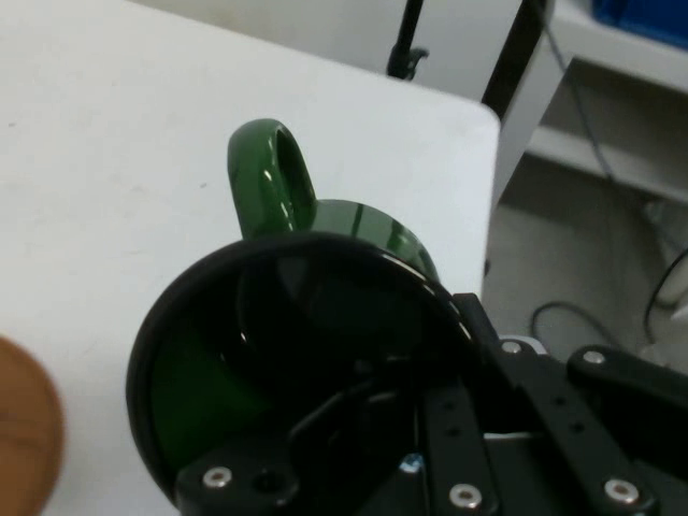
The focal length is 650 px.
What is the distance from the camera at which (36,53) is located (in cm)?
55.7

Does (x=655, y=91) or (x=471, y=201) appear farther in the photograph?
(x=655, y=91)

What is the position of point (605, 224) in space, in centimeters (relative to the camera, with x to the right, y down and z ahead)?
(59.9, -7.6, 150.4)

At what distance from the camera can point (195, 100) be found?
22.09 inches

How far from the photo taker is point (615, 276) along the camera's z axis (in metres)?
1.402

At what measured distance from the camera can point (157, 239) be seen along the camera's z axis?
46.4 cm

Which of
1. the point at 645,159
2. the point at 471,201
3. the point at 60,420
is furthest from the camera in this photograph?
the point at 645,159

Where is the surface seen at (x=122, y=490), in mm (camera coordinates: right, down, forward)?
(-120, 126, 353)

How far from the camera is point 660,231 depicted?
142.9 cm

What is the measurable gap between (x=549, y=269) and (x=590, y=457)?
4.414 ft

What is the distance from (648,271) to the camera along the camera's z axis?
1429 millimetres

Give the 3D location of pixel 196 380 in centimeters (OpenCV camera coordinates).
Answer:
(-4.1, 3.4, 17.8)

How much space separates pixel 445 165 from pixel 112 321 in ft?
1.021

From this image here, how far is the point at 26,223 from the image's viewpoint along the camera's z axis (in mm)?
452

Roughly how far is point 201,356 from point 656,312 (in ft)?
4.395

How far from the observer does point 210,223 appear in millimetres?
483

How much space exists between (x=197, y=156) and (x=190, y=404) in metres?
0.376

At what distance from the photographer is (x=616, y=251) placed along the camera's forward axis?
1453mm

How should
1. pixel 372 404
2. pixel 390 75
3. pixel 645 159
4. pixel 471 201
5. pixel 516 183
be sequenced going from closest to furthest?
pixel 372 404 < pixel 471 201 < pixel 390 75 < pixel 645 159 < pixel 516 183

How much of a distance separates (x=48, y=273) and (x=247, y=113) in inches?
8.67

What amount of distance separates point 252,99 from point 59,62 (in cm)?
16.2

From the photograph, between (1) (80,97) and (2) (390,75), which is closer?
(1) (80,97)
